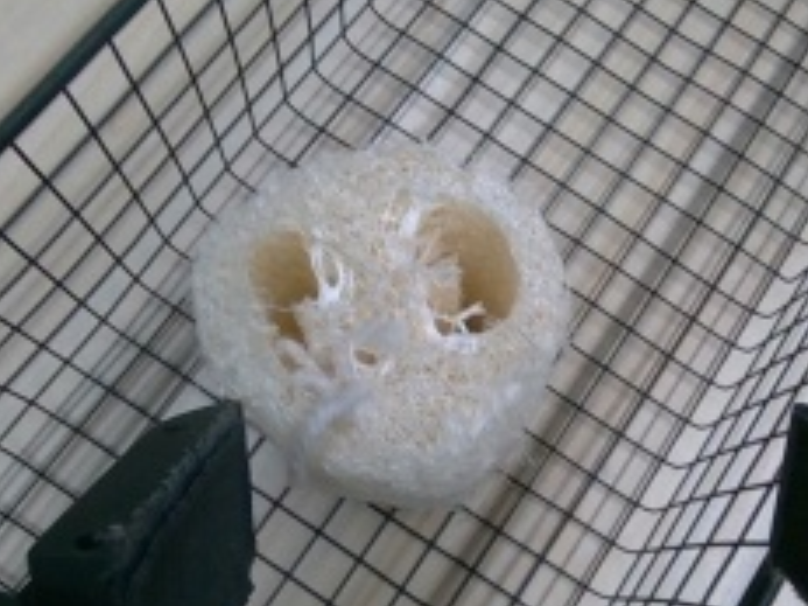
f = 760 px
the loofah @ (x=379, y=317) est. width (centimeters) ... 6.1
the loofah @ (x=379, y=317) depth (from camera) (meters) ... 0.121
